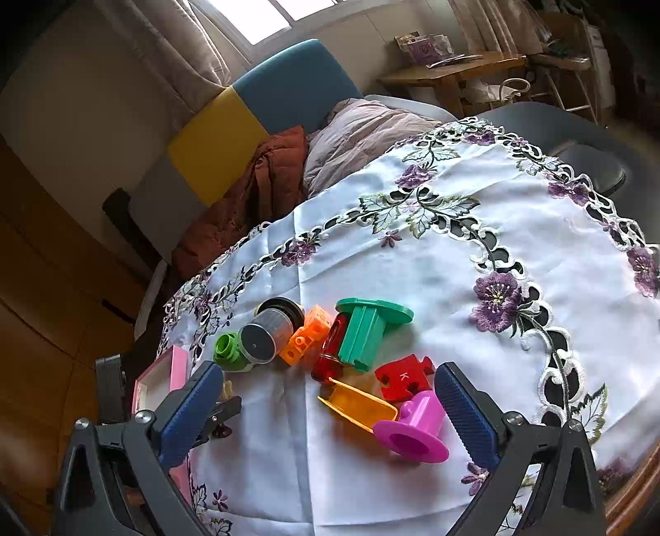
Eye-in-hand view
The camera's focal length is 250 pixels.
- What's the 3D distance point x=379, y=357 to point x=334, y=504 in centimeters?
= 14.0
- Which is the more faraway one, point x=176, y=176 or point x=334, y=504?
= point x=176, y=176
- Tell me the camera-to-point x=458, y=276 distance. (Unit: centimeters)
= 22.1
